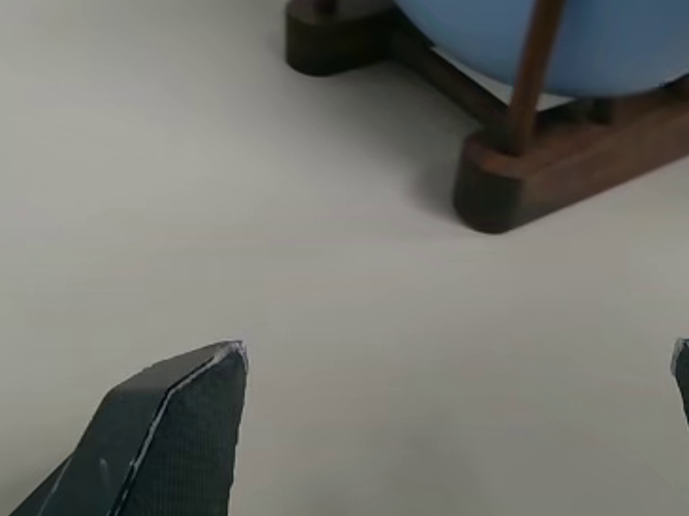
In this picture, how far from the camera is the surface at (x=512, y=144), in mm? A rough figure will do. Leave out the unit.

193

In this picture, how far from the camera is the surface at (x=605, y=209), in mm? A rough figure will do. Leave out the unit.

212

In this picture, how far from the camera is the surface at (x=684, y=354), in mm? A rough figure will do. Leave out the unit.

98

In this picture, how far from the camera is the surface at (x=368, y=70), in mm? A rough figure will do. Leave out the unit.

258

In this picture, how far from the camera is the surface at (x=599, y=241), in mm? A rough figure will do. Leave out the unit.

202

